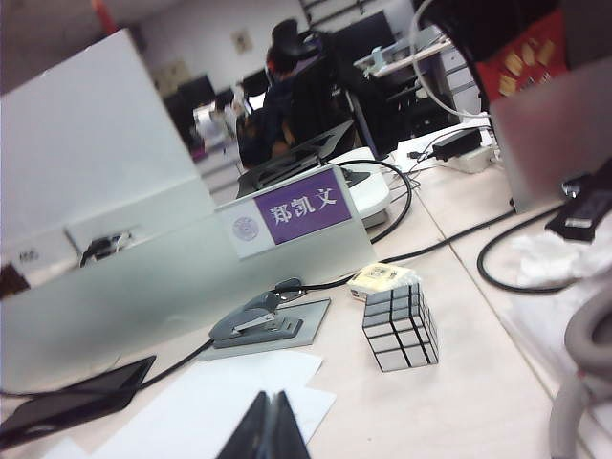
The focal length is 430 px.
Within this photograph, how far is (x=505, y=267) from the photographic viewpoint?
51.0 cm

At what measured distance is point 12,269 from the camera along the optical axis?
104.8cm

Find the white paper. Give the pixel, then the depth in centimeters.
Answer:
(207, 412), 49.3 centimeters

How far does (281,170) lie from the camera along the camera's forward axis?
2.700ft

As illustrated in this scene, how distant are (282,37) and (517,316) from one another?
1349 millimetres

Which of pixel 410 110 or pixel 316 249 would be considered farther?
pixel 410 110

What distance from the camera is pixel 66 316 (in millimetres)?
708

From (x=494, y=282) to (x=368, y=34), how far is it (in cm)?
364.6

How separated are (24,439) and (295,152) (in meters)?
0.641

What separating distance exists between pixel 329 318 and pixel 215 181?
346.1 cm

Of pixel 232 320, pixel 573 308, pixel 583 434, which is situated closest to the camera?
pixel 583 434

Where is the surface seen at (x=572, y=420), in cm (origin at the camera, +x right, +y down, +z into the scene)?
(17.3, 12.8, 28.9)

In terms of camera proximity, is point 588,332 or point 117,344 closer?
point 588,332

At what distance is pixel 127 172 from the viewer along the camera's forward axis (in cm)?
76.2

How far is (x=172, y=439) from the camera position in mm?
476

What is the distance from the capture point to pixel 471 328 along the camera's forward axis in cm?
43.9

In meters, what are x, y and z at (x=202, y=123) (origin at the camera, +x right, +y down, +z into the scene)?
(-0.930, -0.887, 3.706)

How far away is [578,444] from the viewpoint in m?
0.292
